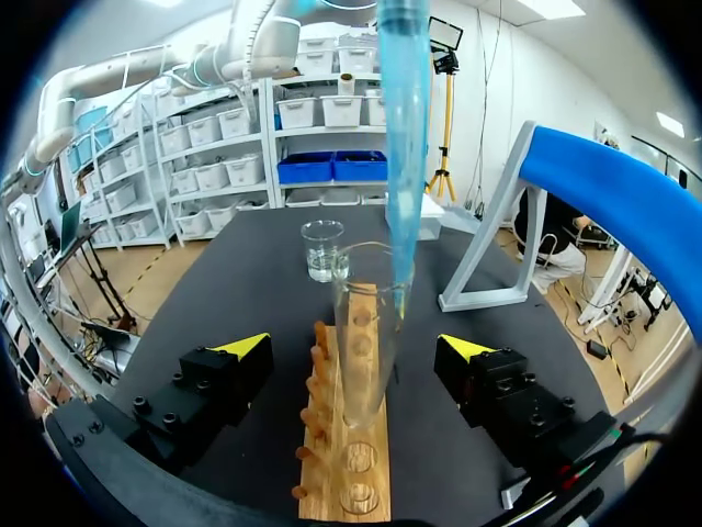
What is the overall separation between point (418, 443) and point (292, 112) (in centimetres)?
184.9

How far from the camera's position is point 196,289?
0.343m

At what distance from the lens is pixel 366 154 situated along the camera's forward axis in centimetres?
202.6

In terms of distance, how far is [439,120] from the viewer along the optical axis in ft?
6.126

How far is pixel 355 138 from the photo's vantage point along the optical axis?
6.678 feet

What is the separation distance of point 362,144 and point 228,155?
1.353 m

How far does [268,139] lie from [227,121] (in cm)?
40.4

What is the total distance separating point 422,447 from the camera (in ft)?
0.515

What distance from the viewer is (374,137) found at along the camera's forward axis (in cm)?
202.8

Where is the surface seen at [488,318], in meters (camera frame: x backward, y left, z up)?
(-0.291, -0.196, -0.092)

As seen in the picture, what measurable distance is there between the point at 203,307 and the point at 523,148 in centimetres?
48.8

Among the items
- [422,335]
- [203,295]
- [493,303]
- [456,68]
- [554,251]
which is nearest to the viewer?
[422,335]

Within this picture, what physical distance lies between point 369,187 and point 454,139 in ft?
3.432

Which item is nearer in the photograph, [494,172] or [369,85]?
[369,85]

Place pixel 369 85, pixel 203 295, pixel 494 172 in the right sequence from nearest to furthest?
pixel 203 295 < pixel 369 85 < pixel 494 172

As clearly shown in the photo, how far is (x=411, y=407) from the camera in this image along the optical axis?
0.196 metres

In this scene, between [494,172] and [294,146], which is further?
[494,172]

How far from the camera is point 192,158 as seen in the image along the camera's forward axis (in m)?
1.894

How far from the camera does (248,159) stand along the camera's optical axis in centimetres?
155.7

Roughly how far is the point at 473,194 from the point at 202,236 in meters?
2.923

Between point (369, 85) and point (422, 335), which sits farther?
point (369, 85)

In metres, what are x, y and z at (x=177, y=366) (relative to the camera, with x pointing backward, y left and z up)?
(-0.213, 0.236, -0.145)

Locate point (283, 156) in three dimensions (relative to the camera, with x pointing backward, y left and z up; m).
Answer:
(-1.935, 0.665, 0.924)
